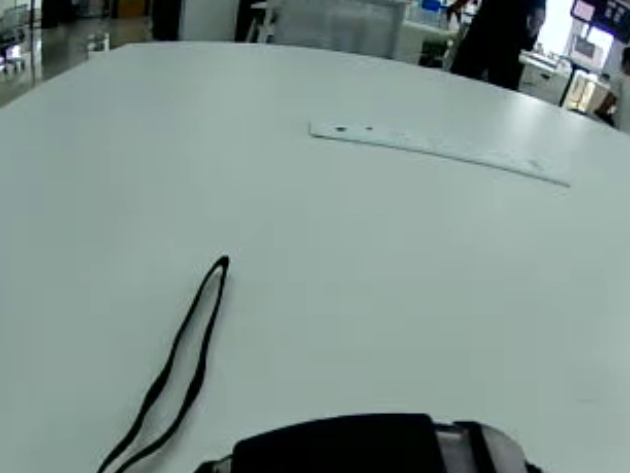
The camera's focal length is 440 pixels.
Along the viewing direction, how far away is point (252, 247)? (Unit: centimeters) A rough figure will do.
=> About 25 cm
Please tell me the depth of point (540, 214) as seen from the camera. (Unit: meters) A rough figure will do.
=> About 0.35 m
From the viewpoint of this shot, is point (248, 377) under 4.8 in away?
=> No
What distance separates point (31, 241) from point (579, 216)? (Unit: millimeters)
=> About 454 mm
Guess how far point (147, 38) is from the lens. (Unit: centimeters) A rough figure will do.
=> About 476 cm
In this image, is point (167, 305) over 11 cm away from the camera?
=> Yes
